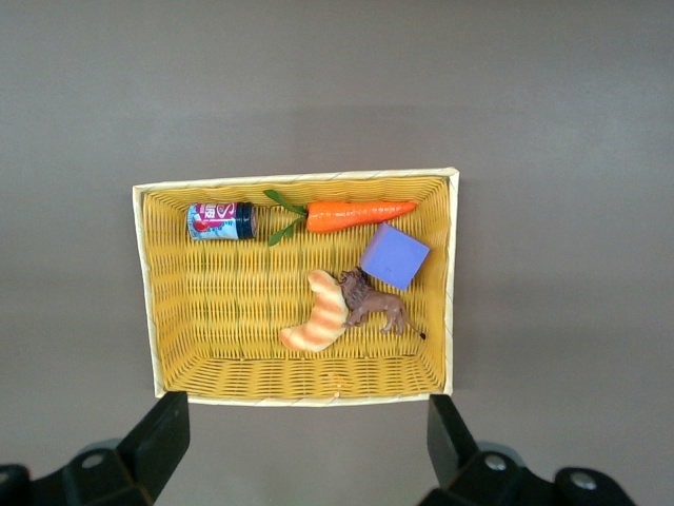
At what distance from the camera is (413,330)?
1.831 feet

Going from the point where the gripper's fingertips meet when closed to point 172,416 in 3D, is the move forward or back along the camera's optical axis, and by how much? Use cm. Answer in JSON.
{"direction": "back", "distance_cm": 3.0}

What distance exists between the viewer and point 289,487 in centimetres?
60.7

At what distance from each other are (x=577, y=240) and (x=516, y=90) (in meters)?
0.21

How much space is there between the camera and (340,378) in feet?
1.74

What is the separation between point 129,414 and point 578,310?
66.0 centimetres

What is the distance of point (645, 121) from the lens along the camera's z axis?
518 mm

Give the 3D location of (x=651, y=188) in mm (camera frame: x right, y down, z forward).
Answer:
(410, -87, 530)

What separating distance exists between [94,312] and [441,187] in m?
0.51

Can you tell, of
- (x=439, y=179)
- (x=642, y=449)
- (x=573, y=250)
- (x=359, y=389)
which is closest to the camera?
(x=439, y=179)

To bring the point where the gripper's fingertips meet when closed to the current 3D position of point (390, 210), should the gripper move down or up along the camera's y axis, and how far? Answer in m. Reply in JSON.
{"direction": "up", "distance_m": 0.117}

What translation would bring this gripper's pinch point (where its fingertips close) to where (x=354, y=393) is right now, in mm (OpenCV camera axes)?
(29, 112, 339)

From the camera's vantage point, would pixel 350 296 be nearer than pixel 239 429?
Yes

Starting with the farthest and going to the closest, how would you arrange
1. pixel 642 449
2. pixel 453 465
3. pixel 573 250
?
pixel 642 449 > pixel 573 250 > pixel 453 465

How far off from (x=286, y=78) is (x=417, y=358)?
0.41 metres

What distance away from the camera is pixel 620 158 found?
52.5 cm

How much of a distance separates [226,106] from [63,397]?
48.5 centimetres

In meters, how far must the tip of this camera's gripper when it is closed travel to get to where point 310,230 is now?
0.37

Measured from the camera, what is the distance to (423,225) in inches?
21.19

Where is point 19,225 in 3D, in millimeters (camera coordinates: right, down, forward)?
(-443, -41, 559)

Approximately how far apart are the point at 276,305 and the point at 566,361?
1.355ft

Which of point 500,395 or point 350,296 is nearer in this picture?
point 350,296

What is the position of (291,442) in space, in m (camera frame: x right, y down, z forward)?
(-0.071, 0.275, 0.596)

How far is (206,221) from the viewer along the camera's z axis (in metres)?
0.50

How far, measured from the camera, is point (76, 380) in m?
0.59

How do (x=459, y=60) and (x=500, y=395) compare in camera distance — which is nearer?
(x=459, y=60)

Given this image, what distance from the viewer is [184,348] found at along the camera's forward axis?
0.56 m
